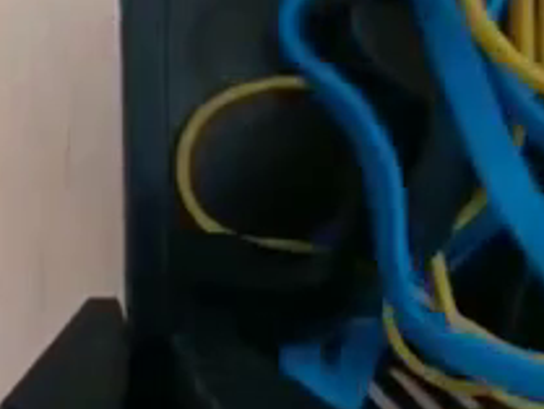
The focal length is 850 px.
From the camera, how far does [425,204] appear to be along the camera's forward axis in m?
0.139

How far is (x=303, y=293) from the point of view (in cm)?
13.8

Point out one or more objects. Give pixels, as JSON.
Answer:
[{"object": "side wall", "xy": [136, 225]}]

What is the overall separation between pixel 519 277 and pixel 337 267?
0.095 ft

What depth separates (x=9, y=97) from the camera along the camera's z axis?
0.170 meters

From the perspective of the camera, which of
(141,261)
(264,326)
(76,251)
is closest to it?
(141,261)

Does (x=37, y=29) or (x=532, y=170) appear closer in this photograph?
(x=532, y=170)

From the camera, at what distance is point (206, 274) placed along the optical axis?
13.7 centimetres

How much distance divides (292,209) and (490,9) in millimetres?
43

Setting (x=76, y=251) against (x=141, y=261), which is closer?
(x=141, y=261)

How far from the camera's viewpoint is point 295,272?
139 mm

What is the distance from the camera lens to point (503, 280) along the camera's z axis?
0.148 m

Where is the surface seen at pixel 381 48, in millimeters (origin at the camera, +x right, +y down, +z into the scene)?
(16, -25, 140)

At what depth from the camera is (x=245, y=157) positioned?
0.471 feet

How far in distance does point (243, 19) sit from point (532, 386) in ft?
0.235

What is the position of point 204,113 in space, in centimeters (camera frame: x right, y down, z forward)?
(-1.2, -1.5, 14.1)

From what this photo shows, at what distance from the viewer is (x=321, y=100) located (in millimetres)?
142
